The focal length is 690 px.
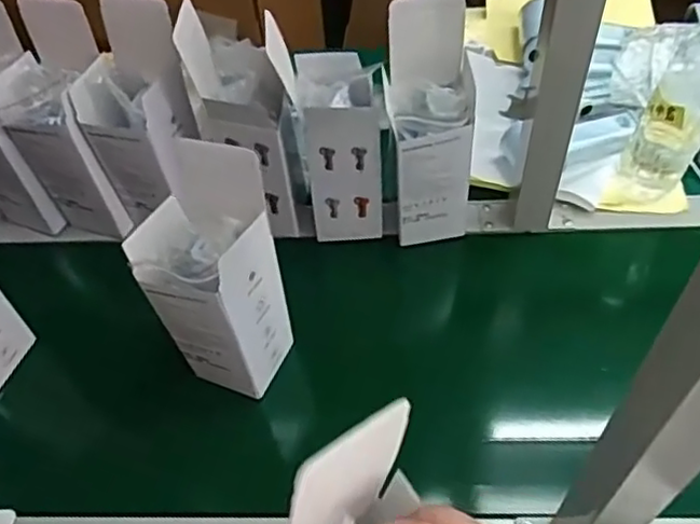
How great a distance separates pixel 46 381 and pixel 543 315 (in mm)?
687

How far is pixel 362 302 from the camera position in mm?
836

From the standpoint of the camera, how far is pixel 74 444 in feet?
3.255

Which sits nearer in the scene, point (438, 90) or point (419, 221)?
point (438, 90)

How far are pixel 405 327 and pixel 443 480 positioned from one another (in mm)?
342

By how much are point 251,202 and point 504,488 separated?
748 mm

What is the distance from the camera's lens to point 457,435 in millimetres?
1088

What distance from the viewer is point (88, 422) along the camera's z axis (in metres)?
1.002

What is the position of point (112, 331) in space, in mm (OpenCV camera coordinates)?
(-348, 102, 1002)

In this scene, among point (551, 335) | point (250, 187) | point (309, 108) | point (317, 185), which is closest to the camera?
point (250, 187)

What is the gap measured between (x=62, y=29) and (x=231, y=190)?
261 millimetres

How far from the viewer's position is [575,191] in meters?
0.738

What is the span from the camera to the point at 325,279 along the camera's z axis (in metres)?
0.818

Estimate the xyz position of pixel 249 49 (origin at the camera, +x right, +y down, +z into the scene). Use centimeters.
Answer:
(-9.5, -20.1, 65.0)

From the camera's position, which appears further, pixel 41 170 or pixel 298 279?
pixel 298 279

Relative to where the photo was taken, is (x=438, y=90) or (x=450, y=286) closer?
(x=438, y=90)

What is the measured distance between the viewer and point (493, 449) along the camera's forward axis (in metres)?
1.073

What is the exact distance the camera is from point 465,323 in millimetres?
922

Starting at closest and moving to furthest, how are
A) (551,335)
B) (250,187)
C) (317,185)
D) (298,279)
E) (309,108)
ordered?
(250,187)
(309,108)
(317,185)
(298,279)
(551,335)

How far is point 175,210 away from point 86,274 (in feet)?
1.547

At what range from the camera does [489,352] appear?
987 mm

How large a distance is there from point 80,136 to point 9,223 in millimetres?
207

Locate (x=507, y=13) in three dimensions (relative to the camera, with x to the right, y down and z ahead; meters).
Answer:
(0.202, -0.318, 0.885)
